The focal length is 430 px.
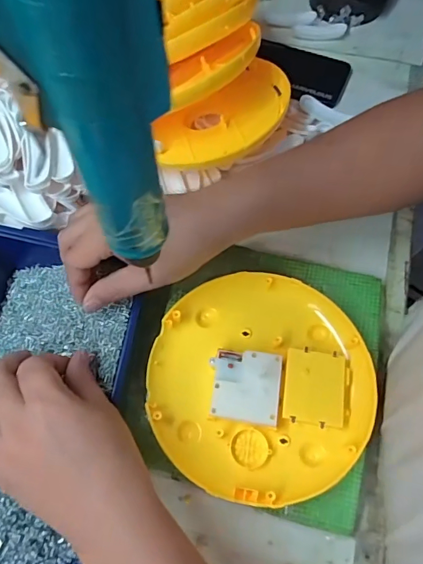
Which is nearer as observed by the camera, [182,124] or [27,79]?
[27,79]

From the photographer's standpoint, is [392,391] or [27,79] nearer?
[27,79]

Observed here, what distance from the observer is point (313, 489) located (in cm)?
32.6

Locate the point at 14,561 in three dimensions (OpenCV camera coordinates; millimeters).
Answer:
(-143, 202, 301)

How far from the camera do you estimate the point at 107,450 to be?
26.8 centimetres

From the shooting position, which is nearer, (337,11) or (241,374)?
(241,374)

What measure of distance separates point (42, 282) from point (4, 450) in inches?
6.68

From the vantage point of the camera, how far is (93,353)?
14.19 inches

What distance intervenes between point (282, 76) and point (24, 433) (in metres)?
0.42

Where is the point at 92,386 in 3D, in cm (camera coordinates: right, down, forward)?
(-9.2, 8.0, 32.3)

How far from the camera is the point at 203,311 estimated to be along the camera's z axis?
39.7 centimetres

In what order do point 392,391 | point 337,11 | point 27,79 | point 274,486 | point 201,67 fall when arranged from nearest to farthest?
point 27,79, point 274,486, point 392,391, point 201,67, point 337,11

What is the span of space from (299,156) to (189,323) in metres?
0.17

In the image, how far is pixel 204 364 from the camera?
0.38 metres

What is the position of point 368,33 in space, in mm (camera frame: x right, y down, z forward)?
(204, -326, 574)

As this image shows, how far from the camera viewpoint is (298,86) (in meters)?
0.52

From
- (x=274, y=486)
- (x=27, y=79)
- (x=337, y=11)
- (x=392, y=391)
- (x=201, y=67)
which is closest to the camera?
(x=27, y=79)

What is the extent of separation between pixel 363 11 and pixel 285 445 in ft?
1.80

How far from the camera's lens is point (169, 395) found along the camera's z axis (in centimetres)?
36.5

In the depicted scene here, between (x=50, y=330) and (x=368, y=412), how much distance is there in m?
0.28

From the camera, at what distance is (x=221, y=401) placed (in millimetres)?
343

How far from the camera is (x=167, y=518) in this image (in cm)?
26.5

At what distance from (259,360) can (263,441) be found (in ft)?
0.22
